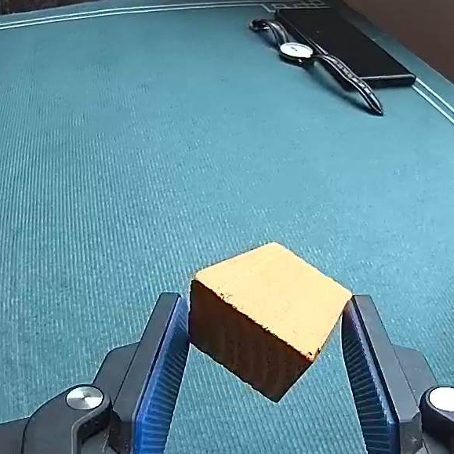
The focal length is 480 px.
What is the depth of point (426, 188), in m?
0.310
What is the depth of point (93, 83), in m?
0.368
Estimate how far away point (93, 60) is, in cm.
39.7
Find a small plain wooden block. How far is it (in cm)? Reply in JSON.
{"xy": [263, 308], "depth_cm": 9.6}
